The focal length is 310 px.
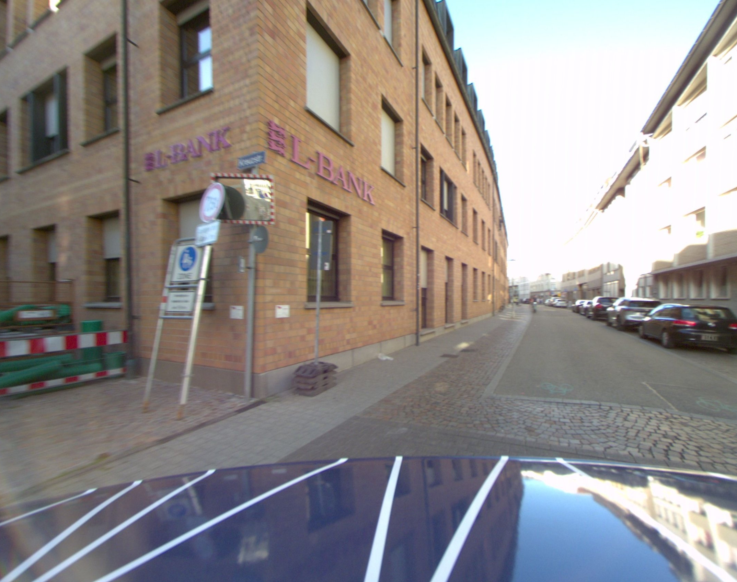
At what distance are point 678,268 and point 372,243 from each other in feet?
55.8

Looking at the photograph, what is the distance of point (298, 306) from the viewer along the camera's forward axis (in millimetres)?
5858

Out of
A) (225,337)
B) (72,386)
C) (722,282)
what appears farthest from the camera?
(722,282)

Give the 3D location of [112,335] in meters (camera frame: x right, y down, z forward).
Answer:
(-5.23, 0.92, 7.01)

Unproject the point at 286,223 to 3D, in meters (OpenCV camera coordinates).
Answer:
(-1.39, -1.17, 5.64)

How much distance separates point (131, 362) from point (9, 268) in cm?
826

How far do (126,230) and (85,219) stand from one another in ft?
6.66

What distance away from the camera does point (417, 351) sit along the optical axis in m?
9.73

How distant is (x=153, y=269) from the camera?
649 cm

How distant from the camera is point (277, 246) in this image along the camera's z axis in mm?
5441

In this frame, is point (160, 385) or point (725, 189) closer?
point (160, 385)

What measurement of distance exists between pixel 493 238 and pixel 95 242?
25.1 meters

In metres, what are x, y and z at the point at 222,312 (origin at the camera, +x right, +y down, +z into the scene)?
(-2.37, 0.35, 5.43)

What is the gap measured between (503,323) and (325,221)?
15.3 metres

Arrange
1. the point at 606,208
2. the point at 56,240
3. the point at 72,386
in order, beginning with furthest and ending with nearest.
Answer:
the point at 606,208
the point at 56,240
the point at 72,386

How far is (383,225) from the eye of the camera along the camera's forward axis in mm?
8721

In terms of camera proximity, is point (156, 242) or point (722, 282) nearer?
point (156, 242)

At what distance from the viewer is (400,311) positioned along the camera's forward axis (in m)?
9.65

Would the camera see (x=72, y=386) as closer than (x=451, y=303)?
Yes

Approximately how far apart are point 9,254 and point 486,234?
76.4 feet

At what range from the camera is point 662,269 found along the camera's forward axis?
662 inches

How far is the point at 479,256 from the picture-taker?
20.4m

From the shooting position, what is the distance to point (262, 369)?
5175 millimetres
